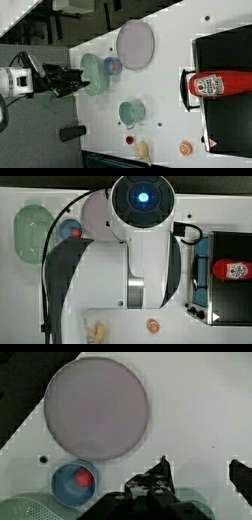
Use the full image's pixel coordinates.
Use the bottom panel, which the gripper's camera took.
Question: Please work out how wide the pale plate seen at (96, 407) is. In metres, please.
Answer: 0.222m.

